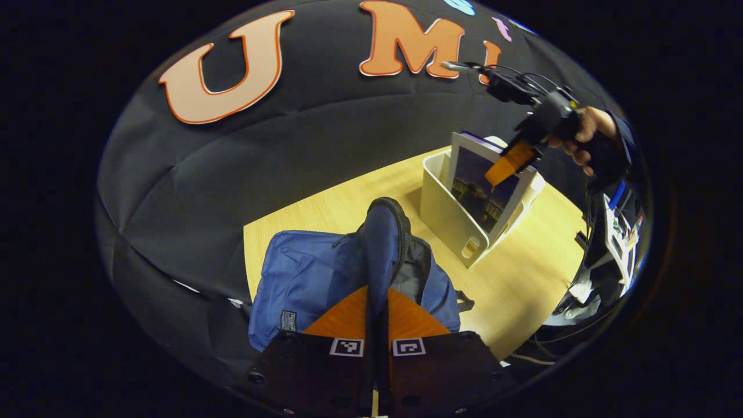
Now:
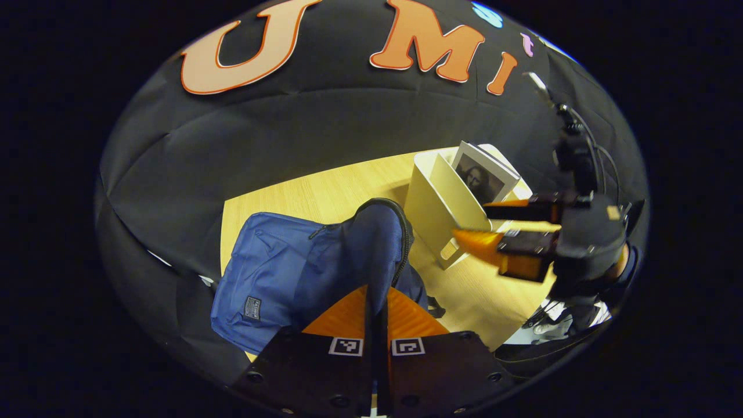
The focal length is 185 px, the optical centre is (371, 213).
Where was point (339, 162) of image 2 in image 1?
[350, 174]
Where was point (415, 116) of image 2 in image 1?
[416, 119]
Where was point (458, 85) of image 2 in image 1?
[451, 81]
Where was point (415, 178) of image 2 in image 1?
[426, 181]
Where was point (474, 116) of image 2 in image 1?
[473, 110]
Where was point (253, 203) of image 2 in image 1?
[273, 224]
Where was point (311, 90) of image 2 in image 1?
[310, 108]
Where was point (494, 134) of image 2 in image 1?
[496, 125]
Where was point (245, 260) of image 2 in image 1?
[276, 277]
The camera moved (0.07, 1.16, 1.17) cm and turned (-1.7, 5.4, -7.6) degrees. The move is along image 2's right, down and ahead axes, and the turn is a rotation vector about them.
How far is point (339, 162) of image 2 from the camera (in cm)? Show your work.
Same point in image 1: (350, 174)
Lens distortion: too large to triangulate
Estimated depth ≈ 59.7 cm
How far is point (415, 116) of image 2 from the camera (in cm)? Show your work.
Same point in image 1: (416, 119)
Lens distortion: too large to triangulate
Estimated depth ≈ 51.9 cm
